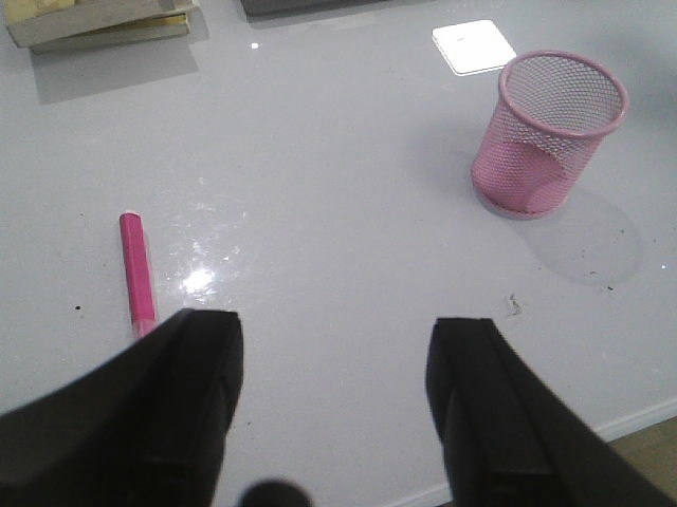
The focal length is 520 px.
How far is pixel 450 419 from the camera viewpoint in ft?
0.312

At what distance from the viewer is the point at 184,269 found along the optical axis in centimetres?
39.1

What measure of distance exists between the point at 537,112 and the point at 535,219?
8.7cm

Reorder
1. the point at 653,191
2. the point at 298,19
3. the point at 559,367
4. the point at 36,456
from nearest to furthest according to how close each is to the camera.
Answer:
the point at 36,456
the point at 559,367
the point at 653,191
the point at 298,19

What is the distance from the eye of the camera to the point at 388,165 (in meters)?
0.454

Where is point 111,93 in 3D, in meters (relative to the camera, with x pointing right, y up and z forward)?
(-0.216, 0.129, 0.495)

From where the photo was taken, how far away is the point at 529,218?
0.424 meters

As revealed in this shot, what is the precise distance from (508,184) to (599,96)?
88 millimetres

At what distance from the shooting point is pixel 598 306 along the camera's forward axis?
0.382m

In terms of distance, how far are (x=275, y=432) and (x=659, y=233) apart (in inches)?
13.16

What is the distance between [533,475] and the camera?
0.072 meters

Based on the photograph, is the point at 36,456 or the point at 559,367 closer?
the point at 36,456

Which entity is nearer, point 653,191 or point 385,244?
point 385,244

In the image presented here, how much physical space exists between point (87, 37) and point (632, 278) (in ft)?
1.753

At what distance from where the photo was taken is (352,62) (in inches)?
20.84

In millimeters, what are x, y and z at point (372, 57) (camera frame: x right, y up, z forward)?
(34, 177, 534)

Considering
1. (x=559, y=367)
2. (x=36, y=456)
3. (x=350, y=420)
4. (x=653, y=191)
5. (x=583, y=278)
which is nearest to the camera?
(x=36, y=456)

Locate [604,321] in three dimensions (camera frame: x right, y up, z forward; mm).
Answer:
(191, -66, 376)

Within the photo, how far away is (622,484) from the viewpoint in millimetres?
69

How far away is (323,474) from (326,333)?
90 millimetres

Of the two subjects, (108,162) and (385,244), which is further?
(108,162)

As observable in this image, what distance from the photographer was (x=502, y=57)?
539 mm

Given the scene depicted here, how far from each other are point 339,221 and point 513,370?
32.9cm
